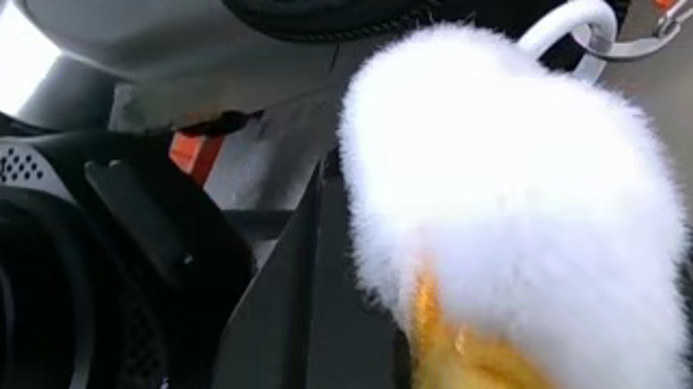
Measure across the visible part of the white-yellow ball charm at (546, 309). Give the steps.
True size ≈ 2.2 cm
Edge pixels: (400, 328), (681, 293)
Size in the image = √((681 - 400)² + (328 - 293)²) = 283 px
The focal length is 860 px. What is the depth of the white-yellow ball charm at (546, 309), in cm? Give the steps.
Distance from the camera = focal length × true size / size in the image = 860 × 2.2 / 283 = 6.7 cm
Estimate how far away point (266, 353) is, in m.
0.068
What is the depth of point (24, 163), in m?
0.224
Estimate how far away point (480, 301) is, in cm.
6.3
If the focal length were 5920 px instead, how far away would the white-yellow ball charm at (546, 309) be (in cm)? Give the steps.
Distance from the camera = focal length × true size / size in the image = 5920 × 2.2 / 283 = 46.0 cm
